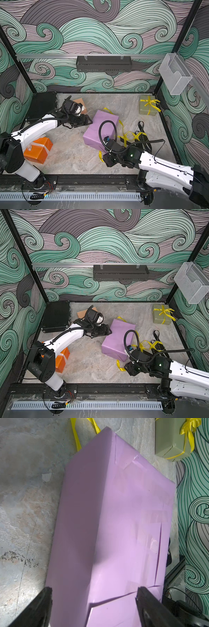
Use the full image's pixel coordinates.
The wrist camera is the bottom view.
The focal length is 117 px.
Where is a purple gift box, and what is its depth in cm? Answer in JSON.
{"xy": [110, 526], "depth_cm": 12.4}
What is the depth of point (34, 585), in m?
0.208
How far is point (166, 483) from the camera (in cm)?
18.6
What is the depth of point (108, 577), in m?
0.126
